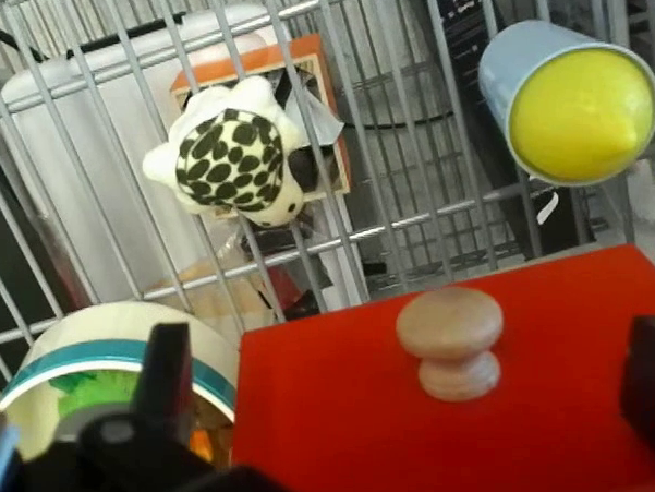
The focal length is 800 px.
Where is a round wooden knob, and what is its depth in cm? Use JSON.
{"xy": [449, 323], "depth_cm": 18.2}
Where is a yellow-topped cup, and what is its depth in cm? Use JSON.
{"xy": [570, 88], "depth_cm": 25.2}
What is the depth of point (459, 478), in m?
0.162
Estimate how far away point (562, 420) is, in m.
0.167
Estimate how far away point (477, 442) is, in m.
0.169
